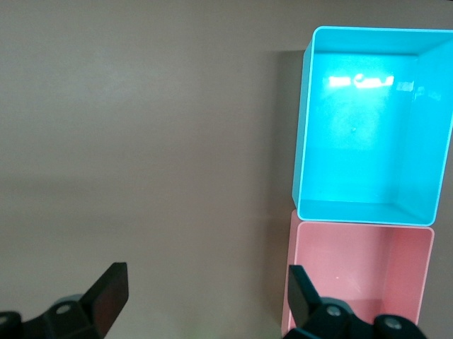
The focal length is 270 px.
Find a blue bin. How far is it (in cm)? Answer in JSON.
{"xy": [376, 111], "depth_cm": 53.6}
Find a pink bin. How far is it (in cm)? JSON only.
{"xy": [370, 266], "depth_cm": 59.2}
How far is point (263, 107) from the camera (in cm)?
54.0
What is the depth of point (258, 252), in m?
0.595
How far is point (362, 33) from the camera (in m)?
0.432
